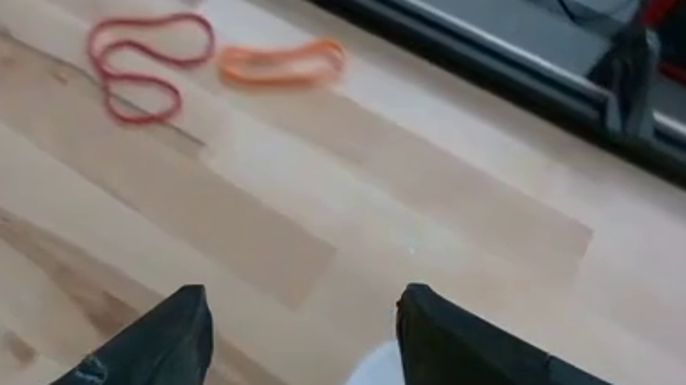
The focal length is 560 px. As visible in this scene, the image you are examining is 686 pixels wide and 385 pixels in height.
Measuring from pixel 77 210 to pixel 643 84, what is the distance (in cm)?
31.6

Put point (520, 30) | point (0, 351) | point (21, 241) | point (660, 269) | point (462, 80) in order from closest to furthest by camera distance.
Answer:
point (0, 351), point (21, 241), point (660, 269), point (462, 80), point (520, 30)

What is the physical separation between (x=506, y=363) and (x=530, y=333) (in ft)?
0.781

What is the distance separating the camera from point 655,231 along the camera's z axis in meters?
0.335

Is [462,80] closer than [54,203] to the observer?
No

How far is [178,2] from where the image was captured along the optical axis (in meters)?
0.370

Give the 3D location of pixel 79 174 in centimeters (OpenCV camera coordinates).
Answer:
(-15.1, -1.1, 30.5)

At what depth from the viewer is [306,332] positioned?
0.928 feet

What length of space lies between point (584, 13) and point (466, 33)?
141.4 cm

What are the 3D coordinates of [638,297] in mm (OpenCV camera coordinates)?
(151, 55, 315)

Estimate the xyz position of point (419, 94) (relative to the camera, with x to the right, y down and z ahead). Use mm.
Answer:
(45, -60, 359)

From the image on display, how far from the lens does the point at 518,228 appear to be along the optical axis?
0.325 metres

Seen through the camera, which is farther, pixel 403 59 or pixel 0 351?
pixel 403 59

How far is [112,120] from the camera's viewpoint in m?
0.323

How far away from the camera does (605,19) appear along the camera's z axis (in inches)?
63.27

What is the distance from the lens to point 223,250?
0.296 meters

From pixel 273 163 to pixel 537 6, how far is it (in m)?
1.475

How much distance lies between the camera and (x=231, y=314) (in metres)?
0.281

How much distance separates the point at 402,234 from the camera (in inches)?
12.37

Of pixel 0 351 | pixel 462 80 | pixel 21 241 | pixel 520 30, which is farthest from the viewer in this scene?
pixel 520 30

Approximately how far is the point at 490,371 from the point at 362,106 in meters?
0.285

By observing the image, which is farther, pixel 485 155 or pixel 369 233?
pixel 485 155

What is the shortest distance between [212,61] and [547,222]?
218 mm
